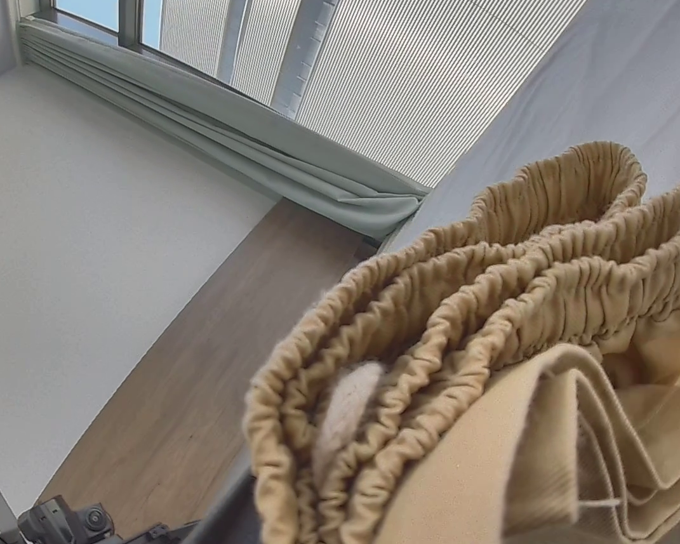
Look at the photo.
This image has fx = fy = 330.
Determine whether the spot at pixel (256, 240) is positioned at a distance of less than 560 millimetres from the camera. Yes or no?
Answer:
no
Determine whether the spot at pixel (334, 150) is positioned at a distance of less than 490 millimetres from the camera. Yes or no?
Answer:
no
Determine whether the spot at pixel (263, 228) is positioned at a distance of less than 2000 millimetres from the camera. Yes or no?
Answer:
yes
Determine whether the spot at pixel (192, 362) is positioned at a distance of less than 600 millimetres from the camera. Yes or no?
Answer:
no
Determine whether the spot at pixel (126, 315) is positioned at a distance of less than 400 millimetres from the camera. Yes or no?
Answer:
no
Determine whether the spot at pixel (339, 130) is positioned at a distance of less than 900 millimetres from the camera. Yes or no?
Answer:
no
